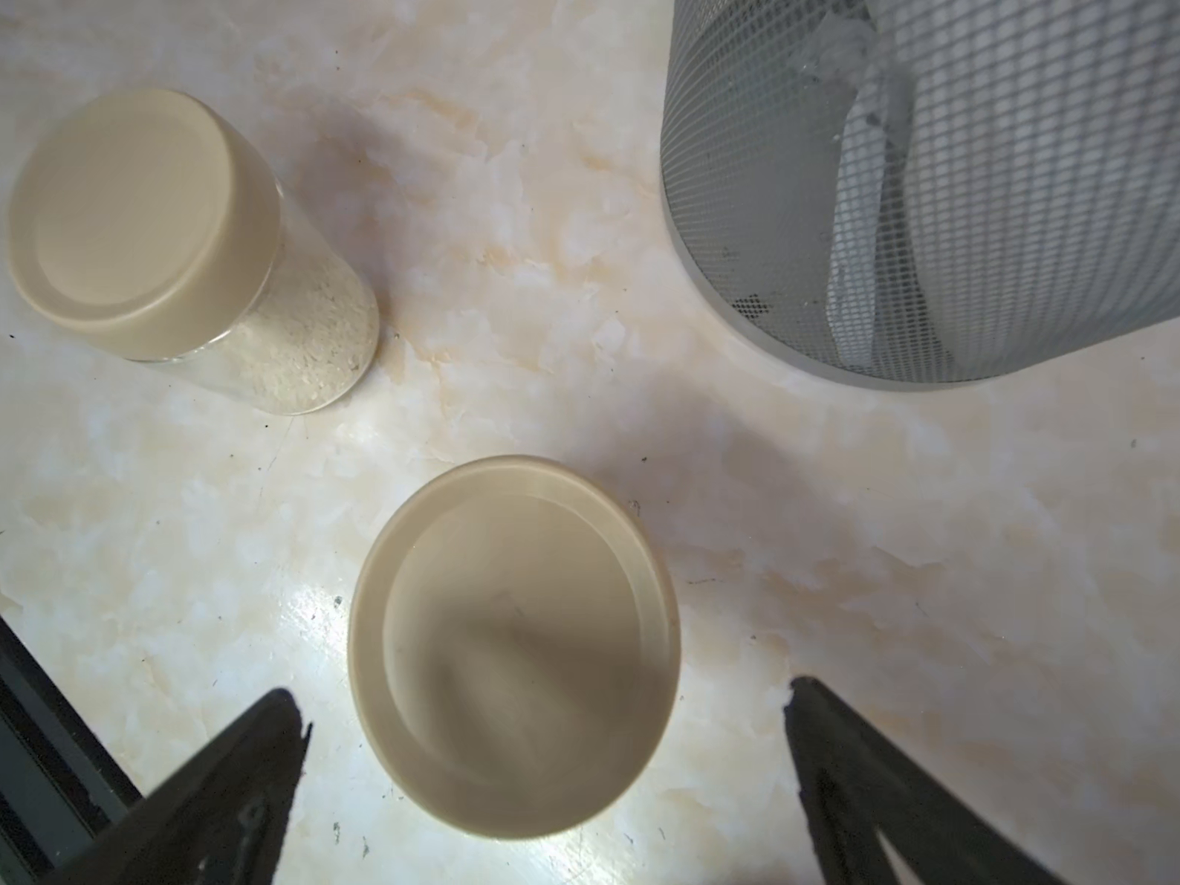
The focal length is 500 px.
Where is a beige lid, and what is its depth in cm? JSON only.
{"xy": [143, 215], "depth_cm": 15.7}
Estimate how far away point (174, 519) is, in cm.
25.8
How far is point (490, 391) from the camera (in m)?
0.253
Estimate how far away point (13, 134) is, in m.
0.325
